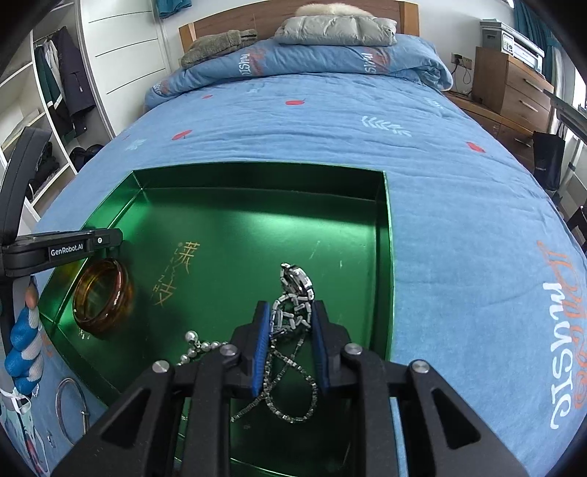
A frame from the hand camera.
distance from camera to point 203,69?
About 786 millimetres from the camera.

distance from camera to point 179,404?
About 56 millimetres from the camera.

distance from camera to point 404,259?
About 152 millimetres from the camera.

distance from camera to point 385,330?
About 96 millimetres from the camera.

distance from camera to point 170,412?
About 47 millimetres from the camera.

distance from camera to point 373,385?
About 55 millimetres from the camera.

